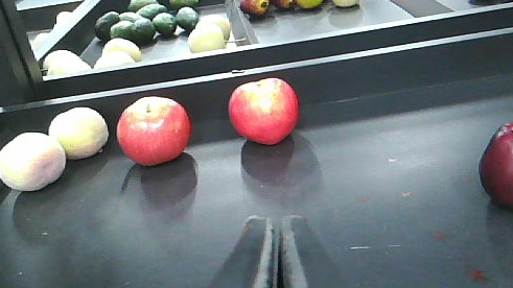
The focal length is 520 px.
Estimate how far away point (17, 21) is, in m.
0.858
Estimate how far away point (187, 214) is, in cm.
61.7
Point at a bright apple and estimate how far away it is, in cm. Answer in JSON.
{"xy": [154, 126], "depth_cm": 69.3}
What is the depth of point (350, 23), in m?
1.241
